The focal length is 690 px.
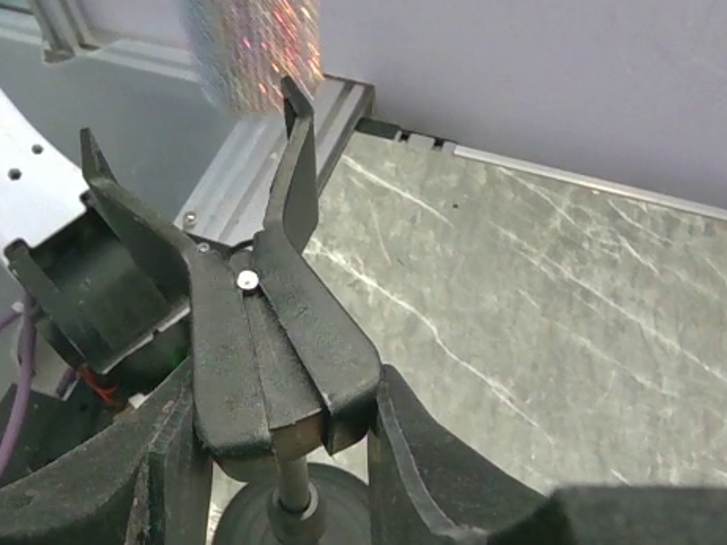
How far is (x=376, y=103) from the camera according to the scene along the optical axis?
0.611 m

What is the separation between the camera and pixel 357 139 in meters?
0.574

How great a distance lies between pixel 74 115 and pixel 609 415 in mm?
501

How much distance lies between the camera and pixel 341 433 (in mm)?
122

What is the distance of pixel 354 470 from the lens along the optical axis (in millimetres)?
423

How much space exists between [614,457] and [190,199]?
35.8 centimetres

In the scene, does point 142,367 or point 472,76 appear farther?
point 472,76

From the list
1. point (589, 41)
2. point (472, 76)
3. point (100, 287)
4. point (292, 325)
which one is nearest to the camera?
point (292, 325)

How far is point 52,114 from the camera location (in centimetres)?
60.4

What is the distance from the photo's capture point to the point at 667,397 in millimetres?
443

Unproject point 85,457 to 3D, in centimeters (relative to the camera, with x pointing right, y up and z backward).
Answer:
(-3.8, -2.5, -9.0)

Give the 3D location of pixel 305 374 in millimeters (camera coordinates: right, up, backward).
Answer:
(-11, -19, -125)

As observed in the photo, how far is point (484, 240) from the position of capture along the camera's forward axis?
1.686 ft

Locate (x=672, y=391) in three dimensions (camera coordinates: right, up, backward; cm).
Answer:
(19.6, -7.6, -44.6)

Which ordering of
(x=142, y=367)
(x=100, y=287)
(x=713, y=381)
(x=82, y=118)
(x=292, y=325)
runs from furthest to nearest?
(x=82, y=118), (x=713, y=381), (x=142, y=367), (x=100, y=287), (x=292, y=325)

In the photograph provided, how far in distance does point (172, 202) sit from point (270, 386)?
1.472 ft

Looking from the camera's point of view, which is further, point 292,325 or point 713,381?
point 713,381

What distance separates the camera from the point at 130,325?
0.345 m

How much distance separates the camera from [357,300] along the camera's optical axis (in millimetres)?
490

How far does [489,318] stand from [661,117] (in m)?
0.199

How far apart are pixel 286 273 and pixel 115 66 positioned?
0.573m

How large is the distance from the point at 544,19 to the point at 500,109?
0.300 ft

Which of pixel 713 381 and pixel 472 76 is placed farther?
pixel 472 76
